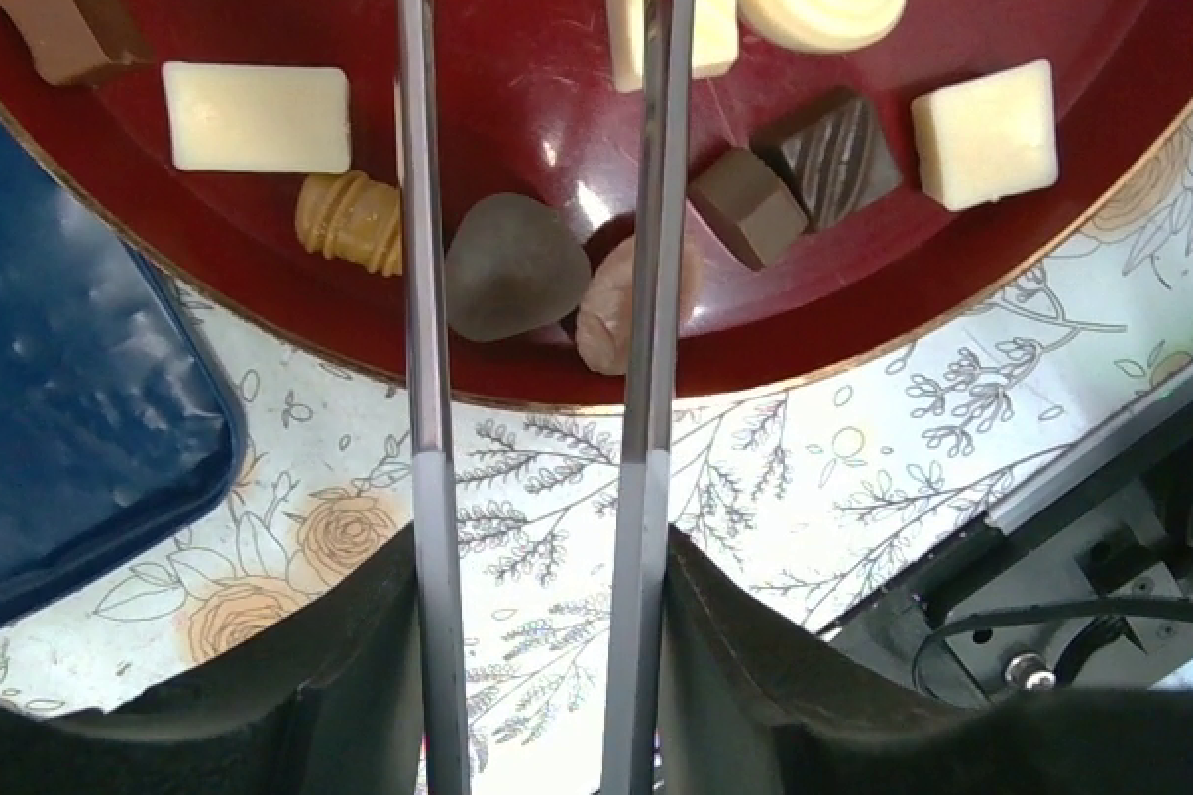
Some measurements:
the cream square at (x=258, y=119)_width: 2.1 centimetres.
the cream square at (x=258, y=119) end-to-end length: 3.6 centimetres.
the cream square at (x=258, y=119) ↔ the red plate at (x=1132, y=12) distance: 20.1 centimetres.
distance from camera to the cream square at (x=258, y=119): 17.6 centimetres.
depth reading for the red plate at (x=1132, y=12): 19.8 centimetres.
